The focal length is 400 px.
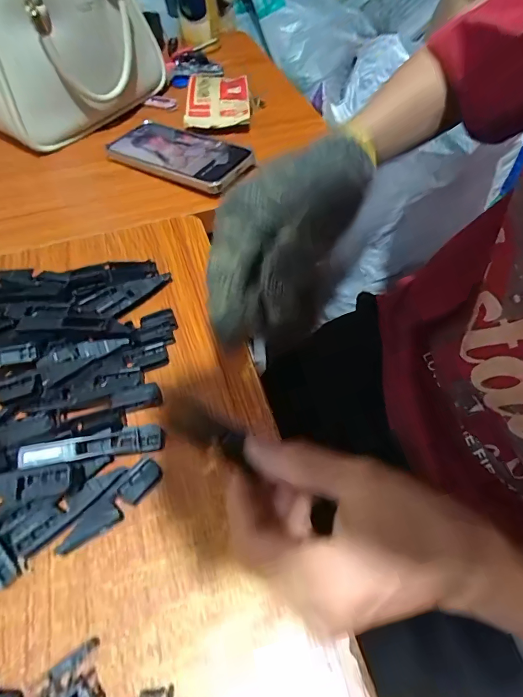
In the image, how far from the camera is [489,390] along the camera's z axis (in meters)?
0.218

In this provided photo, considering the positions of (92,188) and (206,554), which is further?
(92,188)

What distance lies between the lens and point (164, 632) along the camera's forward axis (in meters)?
0.225

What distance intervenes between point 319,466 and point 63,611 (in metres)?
0.163

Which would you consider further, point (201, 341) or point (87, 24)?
point (87, 24)

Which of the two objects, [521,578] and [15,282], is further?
[15,282]

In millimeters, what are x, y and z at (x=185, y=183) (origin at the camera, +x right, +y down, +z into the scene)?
(-81, -177, 416)

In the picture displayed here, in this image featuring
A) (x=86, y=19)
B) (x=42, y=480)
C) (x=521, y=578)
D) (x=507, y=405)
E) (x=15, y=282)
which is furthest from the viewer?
(x=86, y=19)

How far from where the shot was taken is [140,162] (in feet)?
1.429

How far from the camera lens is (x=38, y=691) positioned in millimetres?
211

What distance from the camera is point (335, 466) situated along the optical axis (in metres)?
0.186

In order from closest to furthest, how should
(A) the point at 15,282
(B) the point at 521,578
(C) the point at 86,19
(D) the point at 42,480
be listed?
(B) the point at 521,578 → (D) the point at 42,480 → (A) the point at 15,282 → (C) the point at 86,19

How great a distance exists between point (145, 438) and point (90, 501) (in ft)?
0.148

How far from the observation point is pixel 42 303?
1.010ft

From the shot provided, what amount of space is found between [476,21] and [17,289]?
1.260ft

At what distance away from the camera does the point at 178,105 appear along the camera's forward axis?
0.531 metres

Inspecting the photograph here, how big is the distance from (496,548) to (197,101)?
53.9cm

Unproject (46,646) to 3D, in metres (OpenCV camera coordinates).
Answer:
(-0.109, 0.150, 0.222)

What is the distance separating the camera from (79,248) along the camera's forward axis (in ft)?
1.241

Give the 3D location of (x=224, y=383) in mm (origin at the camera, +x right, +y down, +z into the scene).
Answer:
(-27, 24, 301)

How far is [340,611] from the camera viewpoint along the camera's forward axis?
156 millimetres

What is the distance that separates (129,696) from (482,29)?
435mm

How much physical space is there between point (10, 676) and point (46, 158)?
47.1 centimetres
